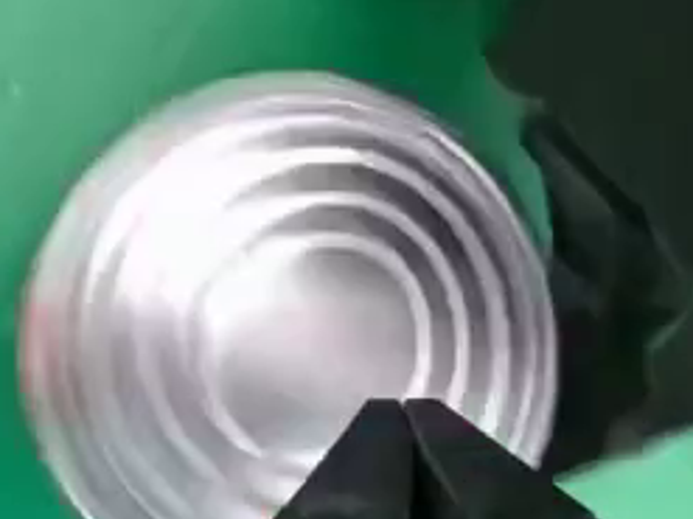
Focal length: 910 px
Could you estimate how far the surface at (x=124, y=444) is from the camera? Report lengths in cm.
14.7 cm
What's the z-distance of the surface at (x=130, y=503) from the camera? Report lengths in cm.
14.6 cm
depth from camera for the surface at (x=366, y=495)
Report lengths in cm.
7.8 cm
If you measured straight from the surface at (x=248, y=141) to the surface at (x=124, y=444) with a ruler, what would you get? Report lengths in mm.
56 mm
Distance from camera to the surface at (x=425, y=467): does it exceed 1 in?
yes
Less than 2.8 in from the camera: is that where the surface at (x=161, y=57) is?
no
